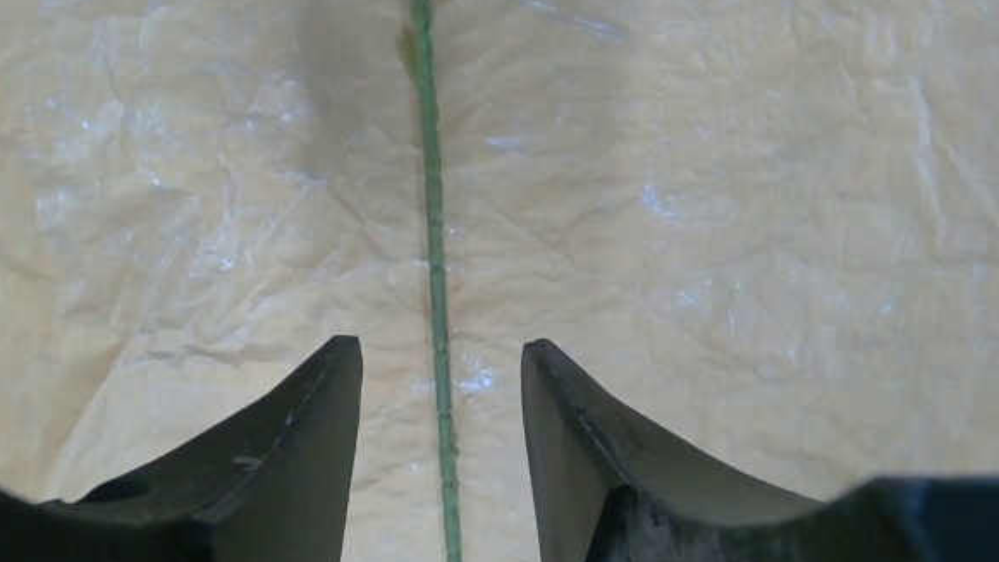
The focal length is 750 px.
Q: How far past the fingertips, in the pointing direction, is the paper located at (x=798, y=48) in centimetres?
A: Still 9.3 cm.
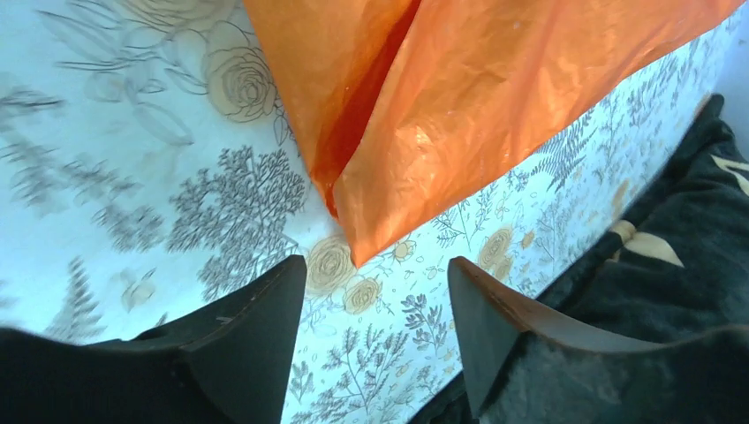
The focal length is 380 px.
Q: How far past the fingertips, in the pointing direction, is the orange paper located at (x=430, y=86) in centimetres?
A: Still 6.8 cm.
